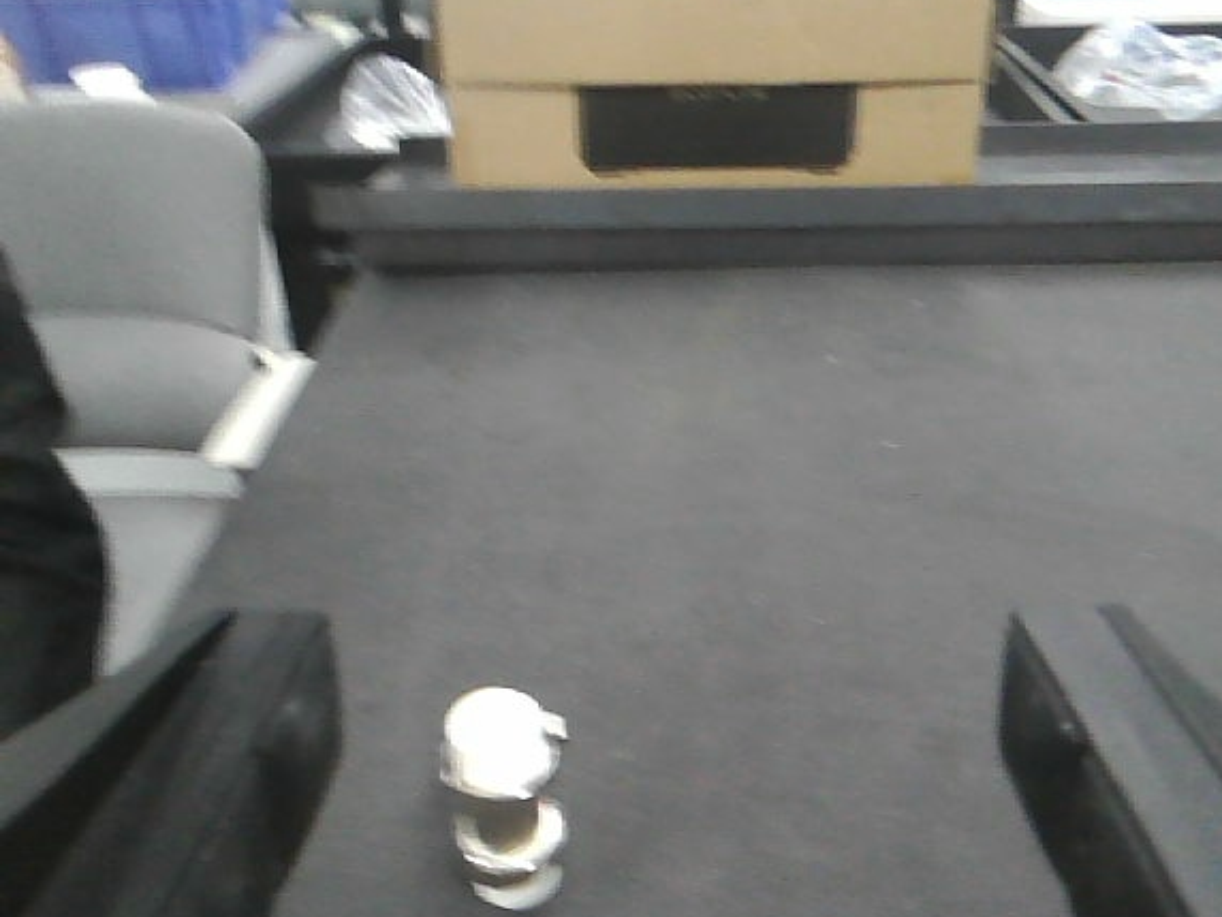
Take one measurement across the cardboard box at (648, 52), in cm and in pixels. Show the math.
True size: about 46.4 cm
Endpoints: (442, 55), (988, 48)
Size in pixels = sqrt((988 - 442)^2 + (55 - 48)^2) = 546 px
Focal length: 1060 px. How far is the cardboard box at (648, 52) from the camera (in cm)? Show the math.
Distance from the camera = focal length * true size / size in pixels = 1060 * 46.4 / 546 = 90.1 cm
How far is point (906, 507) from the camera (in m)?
0.67
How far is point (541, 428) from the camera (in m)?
0.75
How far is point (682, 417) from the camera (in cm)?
76.2
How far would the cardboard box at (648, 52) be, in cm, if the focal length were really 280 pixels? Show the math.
Distance from the camera = focal length * true size / size in pixels = 280 * 46.4 / 546 = 23.8 cm
